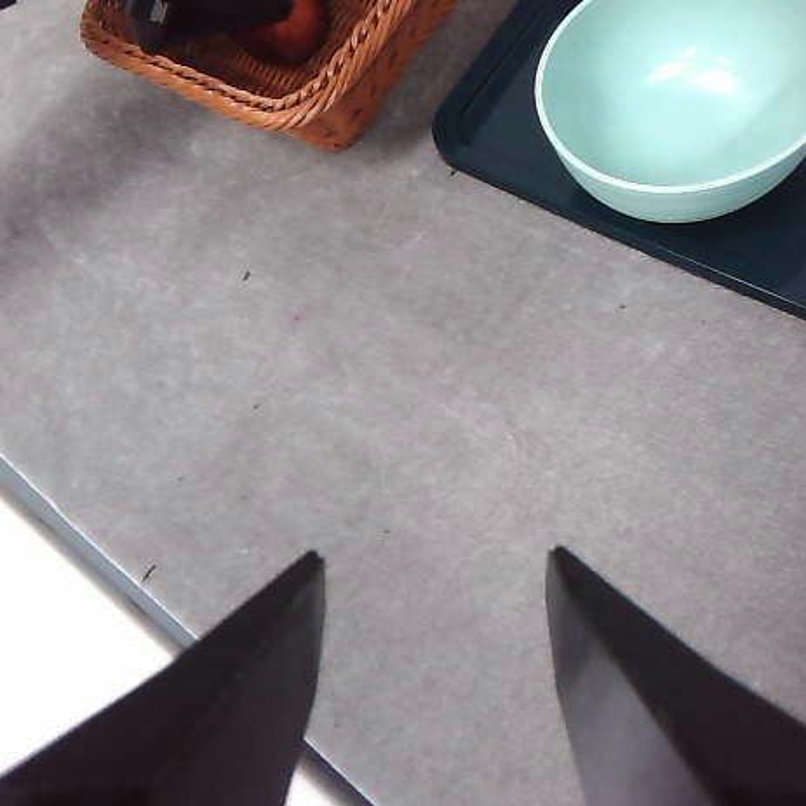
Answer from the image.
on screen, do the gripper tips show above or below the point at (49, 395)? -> below
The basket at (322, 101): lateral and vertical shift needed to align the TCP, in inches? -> left: 2.0 in / up: 2.5 in
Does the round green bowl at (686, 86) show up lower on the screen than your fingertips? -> no
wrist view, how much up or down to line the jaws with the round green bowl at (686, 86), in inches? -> up: 2.8 in
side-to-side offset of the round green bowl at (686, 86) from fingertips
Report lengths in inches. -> right: 4.8 in
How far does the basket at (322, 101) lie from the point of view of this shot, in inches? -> 14.3 in
